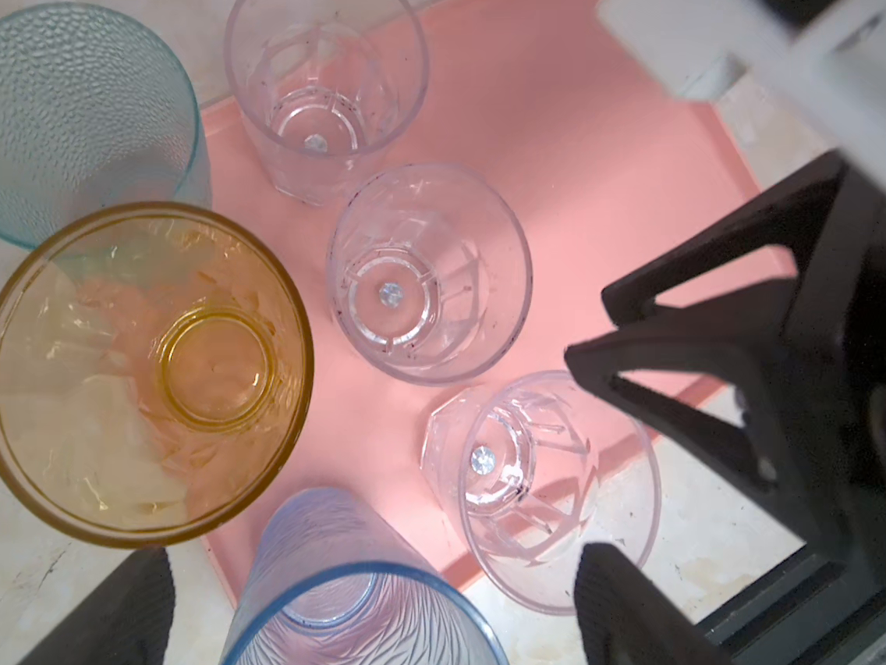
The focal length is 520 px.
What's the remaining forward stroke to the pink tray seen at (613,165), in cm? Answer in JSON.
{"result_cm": 26}
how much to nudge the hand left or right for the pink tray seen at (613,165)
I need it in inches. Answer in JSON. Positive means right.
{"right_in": 6}
